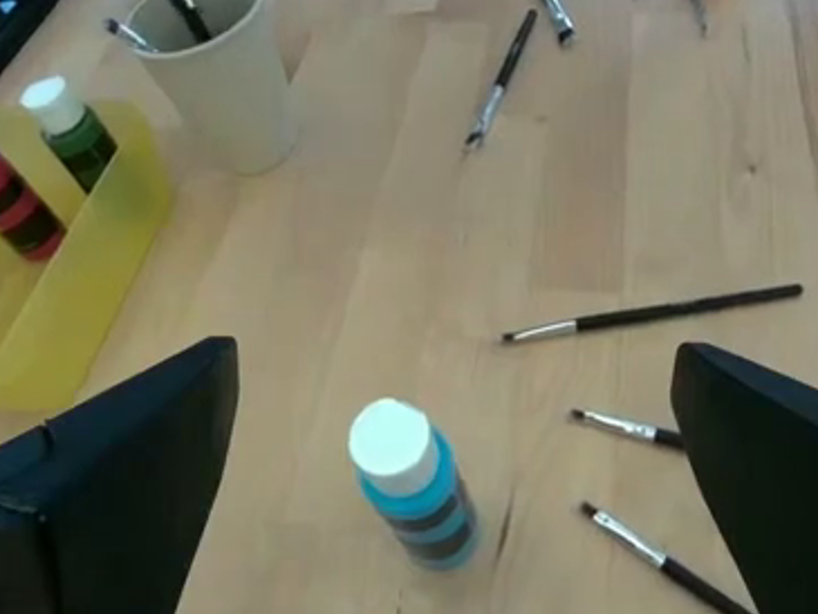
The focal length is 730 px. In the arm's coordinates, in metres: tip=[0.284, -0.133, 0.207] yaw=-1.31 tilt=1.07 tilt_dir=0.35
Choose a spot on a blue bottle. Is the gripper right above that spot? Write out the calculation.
Blue bottle: at (409, 485)
Spot straight below the gripper: below the picture
Gap right in the picture ~ -0.026 m
Gap up in the picture ~ 0.037 m
Picture right, in the arm's axes = (cos(yaw), sin(yaw)) = (cos(-1.31), sin(-1.31)) = (0.258, -0.966)
Picture up, in the arm's axes = (-sin(yaw), cos(yaw)) = (0.966, 0.258)
Move = gap right * picture right + gap up * picture up = -0.026 * (0.258, -0.966) + 0.037 * (0.966, 0.258) = (0.029, 0.035) m
Goal = tip + move = (0.284, -0.133) + (0.029, 0.035) = (0.313, -0.098) m
Distance to move = sqrt(0.029**2 + 0.035**2) = 0.045 m
Lined up (within 0.02 m)? 0.045 >= 0.02, so no
